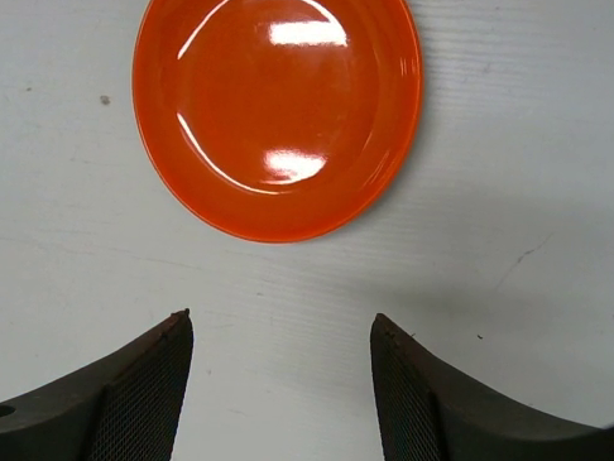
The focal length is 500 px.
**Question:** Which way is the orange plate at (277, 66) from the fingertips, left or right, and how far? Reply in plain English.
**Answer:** 0.3 inches left to line up with the orange plate.

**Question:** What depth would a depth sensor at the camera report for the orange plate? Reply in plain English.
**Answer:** Its depth is about 10.0 inches.

